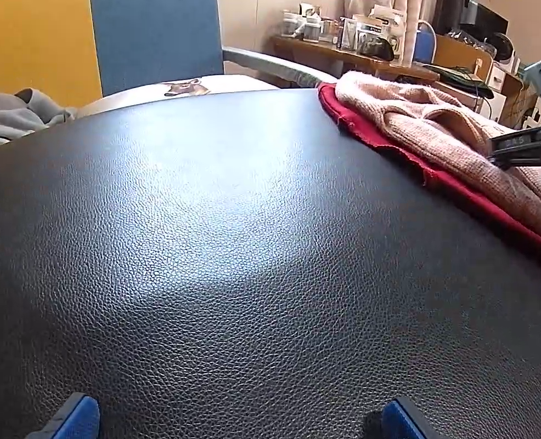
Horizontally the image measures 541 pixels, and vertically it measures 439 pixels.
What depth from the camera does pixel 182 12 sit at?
2.739 ft

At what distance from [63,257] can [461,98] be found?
176.0 cm

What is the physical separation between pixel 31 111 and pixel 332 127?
2.175 feet

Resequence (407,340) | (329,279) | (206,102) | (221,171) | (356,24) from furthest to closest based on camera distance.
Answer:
(356,24)
(206,102)
(221,171)
(329,279)
(407,340)

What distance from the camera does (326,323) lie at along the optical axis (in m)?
0.14

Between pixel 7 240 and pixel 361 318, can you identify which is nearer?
pixel 361 318

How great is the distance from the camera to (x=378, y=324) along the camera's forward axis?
14.0 cm

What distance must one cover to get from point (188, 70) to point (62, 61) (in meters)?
0.36

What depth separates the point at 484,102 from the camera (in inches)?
59.44

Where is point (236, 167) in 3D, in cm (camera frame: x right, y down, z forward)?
(-2.4, -3.9, 24.8)

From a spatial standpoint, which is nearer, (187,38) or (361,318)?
(361,318)

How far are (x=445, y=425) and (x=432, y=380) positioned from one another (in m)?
0.02

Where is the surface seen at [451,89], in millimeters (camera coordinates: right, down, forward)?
(848, -663, 1356)

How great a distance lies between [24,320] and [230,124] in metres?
0.26

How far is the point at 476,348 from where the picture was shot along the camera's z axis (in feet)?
0.43

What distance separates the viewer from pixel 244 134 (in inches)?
11.99

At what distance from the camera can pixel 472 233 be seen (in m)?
0.21

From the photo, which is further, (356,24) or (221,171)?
(356,24)

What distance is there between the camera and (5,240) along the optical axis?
0.17 meters

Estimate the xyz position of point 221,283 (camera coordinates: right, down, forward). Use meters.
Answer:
(-0.023, 0.030, 0.154)

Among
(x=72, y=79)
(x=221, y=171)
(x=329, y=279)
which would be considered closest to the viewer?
(x=329, y=279)

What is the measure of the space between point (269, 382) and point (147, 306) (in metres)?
0.06

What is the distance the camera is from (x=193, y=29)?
874 millimetres
